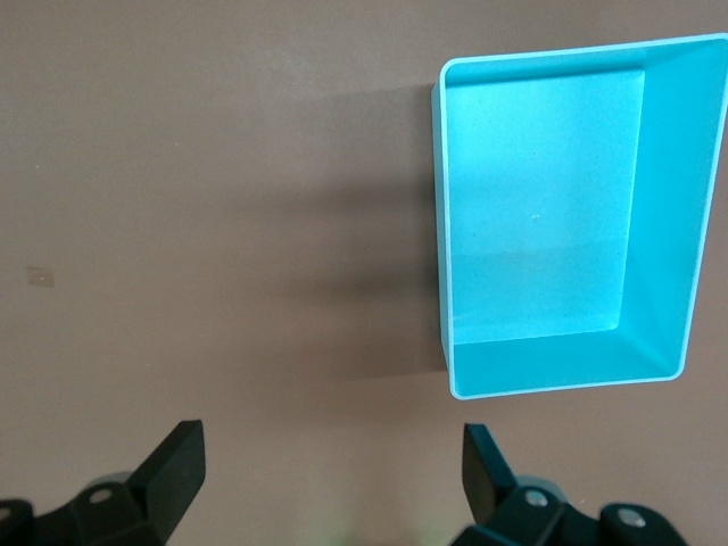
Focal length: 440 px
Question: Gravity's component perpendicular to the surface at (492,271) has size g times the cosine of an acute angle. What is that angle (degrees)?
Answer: 0

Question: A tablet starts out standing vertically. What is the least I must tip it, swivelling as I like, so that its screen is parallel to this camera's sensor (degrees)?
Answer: 72

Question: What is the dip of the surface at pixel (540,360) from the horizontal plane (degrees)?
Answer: 87

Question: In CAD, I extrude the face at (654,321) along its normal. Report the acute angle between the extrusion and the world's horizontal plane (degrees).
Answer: 4

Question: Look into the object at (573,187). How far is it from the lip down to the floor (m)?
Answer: 0.096

